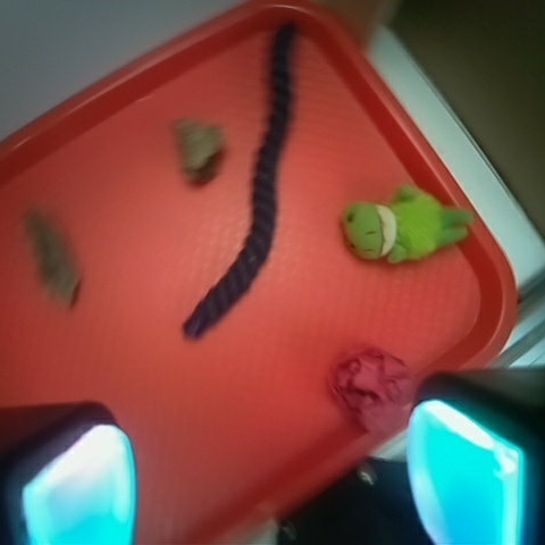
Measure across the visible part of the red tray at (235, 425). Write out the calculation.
Actual size ≈ 30.3 cm
Opposite edges: (61, 105), (327, 482)
Size in the image = √((327 − 61)² + (482 − 105)²) = 461 px
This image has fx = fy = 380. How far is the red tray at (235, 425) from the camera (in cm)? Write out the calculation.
Distance from the camera = focal length × actual size / size in the image = 380 × 30.3 / 461 = 25.0 cm
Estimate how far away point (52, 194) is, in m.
0.251
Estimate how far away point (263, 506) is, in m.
0.223
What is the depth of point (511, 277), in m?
0.242
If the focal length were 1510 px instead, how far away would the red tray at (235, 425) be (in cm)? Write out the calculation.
Distance from the camera = focal length × actual size / size in the image = 1510 × 30.3 / 461 = 99.2 cm
